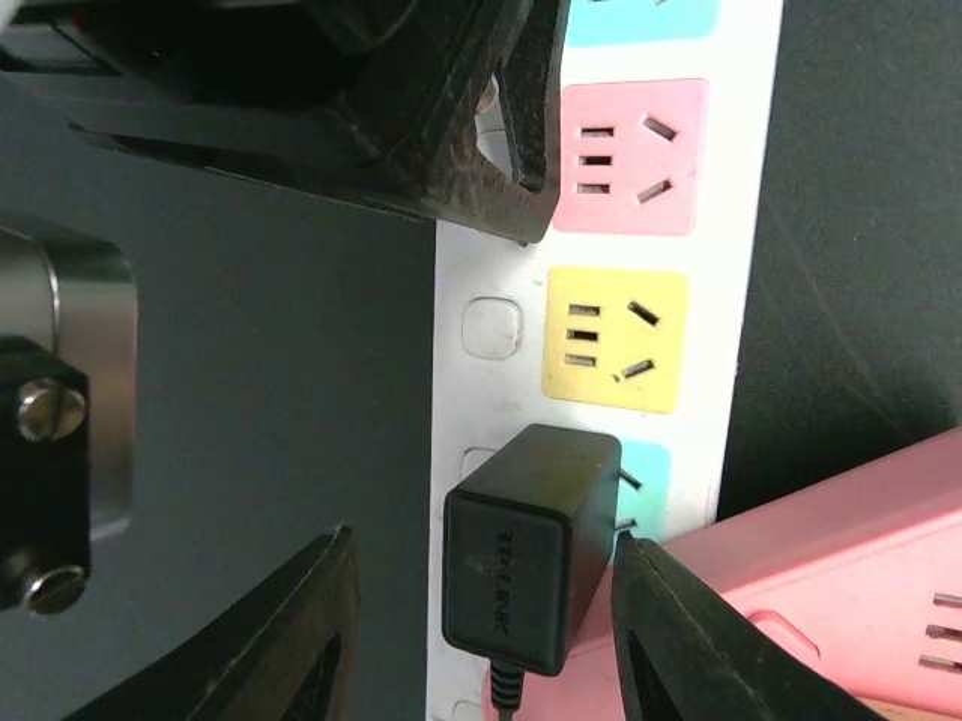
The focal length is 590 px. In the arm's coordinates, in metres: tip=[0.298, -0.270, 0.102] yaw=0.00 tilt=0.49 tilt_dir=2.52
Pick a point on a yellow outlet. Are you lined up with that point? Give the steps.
Yellow outlet: at (617, 322)
Going straight down, the gripper lands at: (516, 533)
Offset right in the image ≈ 0.007 m
Offset up in the image ≈ 0.035 m
Image right, in the arm's axes = (cos(yaw), sin(yaw)) = (cos(0.00), sin(0.00)) = (1.000, 0.000)
Image up, in the arm's axes = (-sin(yaw), cos(yaw)) = (0.000, 1.000)
Move = offset right × image right + offset up × image up = 0.007 × (1.000, 0.000) + 0.035 × (0.000, 1.000) = (0.007, 0.035) m
Goal = tip + move = (0.298, -0.270) + (0.007, 0.035) = (0.305, -0.235) m
Length of the move = √(0.007² + 0.035²) = 0.036 m
Lined up (within 0.02 m)? 0.036 ≥ 0.02, so no
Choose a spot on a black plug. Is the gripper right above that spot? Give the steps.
Black plug: at (529, 521)
Going straight down, the gripper lands at: (516, 533)
Offset right in the image ≈ 0.002 m
Offset up in the image ≈ 0.002 m
Image right, in the arm's axes = (cos(yaw), sin(yaw)) = (cos(0.00), sin(0.00)) = (1.000, 0.000)
Image up, in the arm's axes = (-sin(yaw), cos(yaw)) = (0.000, 1.000)
Move = offset right × image right + offset up × image up = 0.002 × (1.000, 0.000) + 0.002 × (0.000, 1.000) = (0.002, 0.002) m
Goal = tip + move = (0.298, -0.270) + (0.002, 0.002) = (0.300, -0.268) m
Length of the move = √(0.002² + 0.002²) = 0.003 m
Lined up (within 0.02 m)? 0.003 < 0.02, so yes
